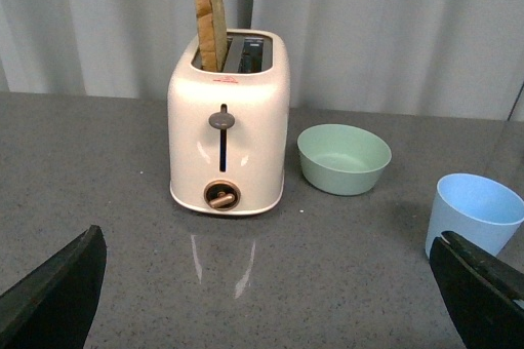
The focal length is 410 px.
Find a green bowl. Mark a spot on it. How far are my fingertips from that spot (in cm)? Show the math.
Where the fingertips would meet: pixel (264, 243), depth ≈ 10.2 cm
Green bowl: pixel (344, 158), depth ≈ 58.6 cm
Forward = object depth - fingertip depth = 58.6 - 10.2 = 48.4 cm
Right of the fingertips ≈ 15.7 cm
Down from the fingertips ≈ -1.9 cm
Total distance = √(forward² + right² + down²) = √(48.4² + 15.7² + (-1.9)²) = 50.9 cm
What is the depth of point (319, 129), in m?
0.58
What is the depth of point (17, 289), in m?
0.07
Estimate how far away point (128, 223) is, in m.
0.46
